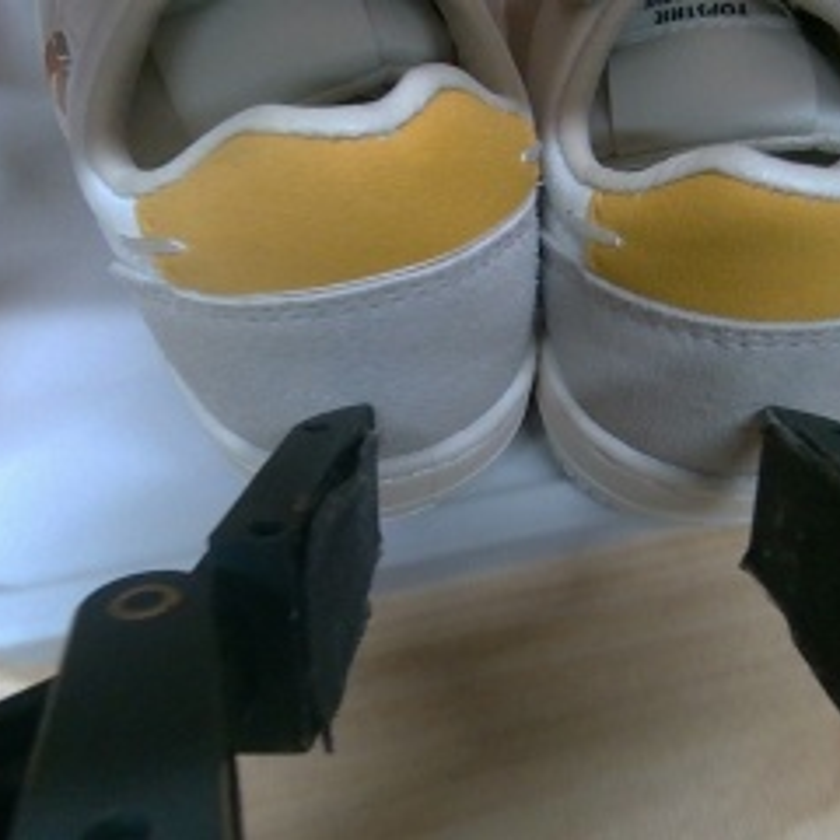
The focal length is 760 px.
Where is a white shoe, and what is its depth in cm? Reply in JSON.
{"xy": [299, 131], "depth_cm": 7.7}
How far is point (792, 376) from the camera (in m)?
0.092
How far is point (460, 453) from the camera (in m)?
0.114
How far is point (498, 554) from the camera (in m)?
0.139
